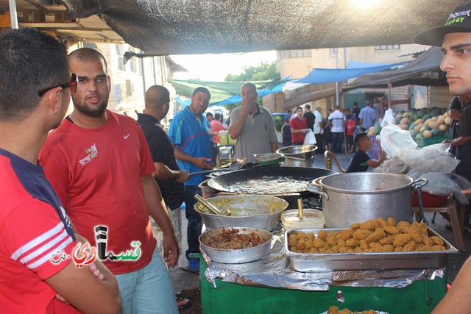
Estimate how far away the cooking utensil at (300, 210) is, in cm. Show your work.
Edge pixels: (299, 198), (301, 219)
Real size ≈ 14.5 cm
Apparent size = sqrt((301 - 299)^2 + (219 - 198)^2) = 21 px
Focal length ≈ 410 px
Distance = focal length * real size / apparent size = 410 * 14.5 / 21 = 283.1 cm
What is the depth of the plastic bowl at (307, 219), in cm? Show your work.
Edge pixels: (281, 220), (324, 217)
Real size ≈ 29.0 cm
Apparent size = sqrt((324 - 281)^2 + (220 - 217)^2) = 43 px
Distance = focal length * real size / apparent size = 410 * 29.0 / 43 = 276.5 cm
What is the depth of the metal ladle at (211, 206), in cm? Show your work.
Edge pixels: (193, 196), (230, 215)
Real size ≈ 29.6 cm
Apparent size = sqrt((230 - 193)^2 + (215 - 196)^2) = 42 px
Distance = focal length * real size / apparent size = 410 * 29.6 / 42 = 289.0 cm
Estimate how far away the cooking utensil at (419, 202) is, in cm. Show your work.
Edge pixels: (420, 178), (418, 222)
Real size ≈ 27.8 cm
Apparent size = sqrt((420 - 418)^2 + (222 - 178)^2) = 44 px
Distance = focal length * real size / apparent size = 410 * 27.8 / 44 = 259.0 cm
